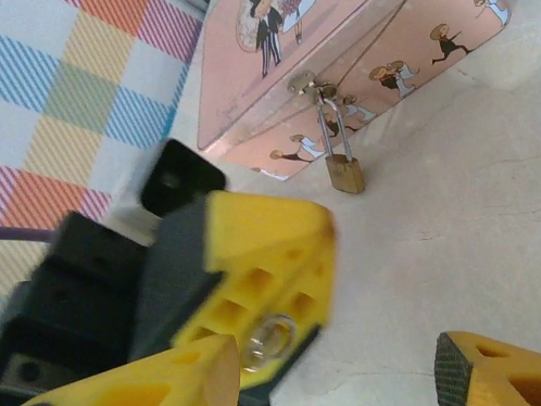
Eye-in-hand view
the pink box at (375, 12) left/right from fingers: 23 mm right
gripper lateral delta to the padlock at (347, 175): 9 mm right
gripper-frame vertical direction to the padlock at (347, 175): down
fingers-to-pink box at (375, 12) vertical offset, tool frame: 59 mm up
